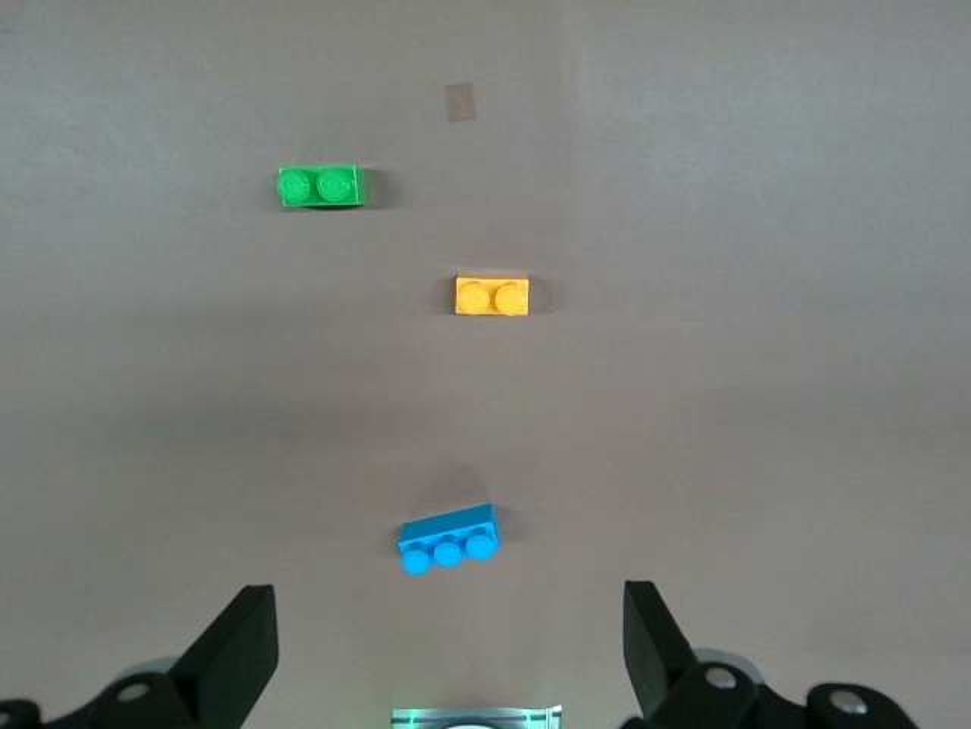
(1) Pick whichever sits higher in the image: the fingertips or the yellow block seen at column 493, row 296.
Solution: The yellow block seen at column 493, row 296 is higher in the image.
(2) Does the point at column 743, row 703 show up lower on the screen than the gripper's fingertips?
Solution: Yes.
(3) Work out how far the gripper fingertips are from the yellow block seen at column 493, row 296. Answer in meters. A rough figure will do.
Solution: About 0.36 meters from the yellow block seen at column 493, row 296.
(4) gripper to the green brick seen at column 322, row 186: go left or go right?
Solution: Left, that's it.
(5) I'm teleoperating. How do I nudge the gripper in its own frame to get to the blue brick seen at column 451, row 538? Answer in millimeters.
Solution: The fingertips will meet the blue brick seen at column 451, row 538 after a gripper-frame move of 28 millimeters to the left, 134 millimeters down and 394 millimeters forward.
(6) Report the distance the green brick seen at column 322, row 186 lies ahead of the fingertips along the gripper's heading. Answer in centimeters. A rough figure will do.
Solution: About 32 centimeters along the axis.
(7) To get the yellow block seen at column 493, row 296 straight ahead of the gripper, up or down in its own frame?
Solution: In the gripper frame, the vertical direction toward the yellow block seen at column 493, row 296 is up.
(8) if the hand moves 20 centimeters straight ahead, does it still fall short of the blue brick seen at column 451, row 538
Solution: yes
